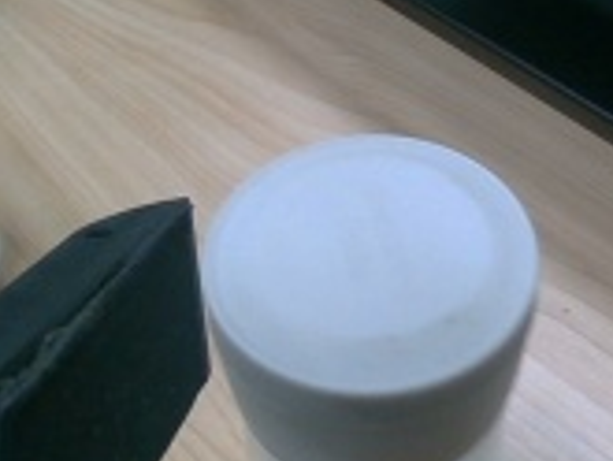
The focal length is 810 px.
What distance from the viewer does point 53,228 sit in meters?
0.342

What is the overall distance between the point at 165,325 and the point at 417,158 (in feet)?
0.258

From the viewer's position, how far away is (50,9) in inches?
17.66

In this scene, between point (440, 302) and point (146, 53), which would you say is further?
point (146, 53)

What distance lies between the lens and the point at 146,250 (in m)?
0.089

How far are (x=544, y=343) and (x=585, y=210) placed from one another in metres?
0.073

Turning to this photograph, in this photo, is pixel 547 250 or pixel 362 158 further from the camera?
pixel 547 250

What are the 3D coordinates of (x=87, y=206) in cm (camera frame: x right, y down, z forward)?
(-8.5, -1.0, 35.0)

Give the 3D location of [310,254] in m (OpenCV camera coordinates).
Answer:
(0.001, 0.004, 0.146)

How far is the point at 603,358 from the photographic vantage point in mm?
282

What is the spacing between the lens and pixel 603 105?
1.164 feet

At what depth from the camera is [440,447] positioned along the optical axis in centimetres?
14.4

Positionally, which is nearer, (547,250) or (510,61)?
(547,250)

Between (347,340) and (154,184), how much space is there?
0.771 feet

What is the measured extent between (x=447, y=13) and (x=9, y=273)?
23.6 centimetres

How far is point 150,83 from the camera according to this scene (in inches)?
15.87

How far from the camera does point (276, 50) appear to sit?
0.418 meters

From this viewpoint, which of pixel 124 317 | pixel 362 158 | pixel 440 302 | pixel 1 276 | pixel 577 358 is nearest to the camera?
pixel 124 317

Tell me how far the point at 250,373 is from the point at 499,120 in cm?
26.5

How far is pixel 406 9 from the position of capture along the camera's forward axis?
42.8cm

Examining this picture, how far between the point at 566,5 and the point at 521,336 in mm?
325

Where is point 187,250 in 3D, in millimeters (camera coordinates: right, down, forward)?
(-13, 2, 97)

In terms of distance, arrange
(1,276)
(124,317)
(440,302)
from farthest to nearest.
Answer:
(1,276), (440,302), (124,317)
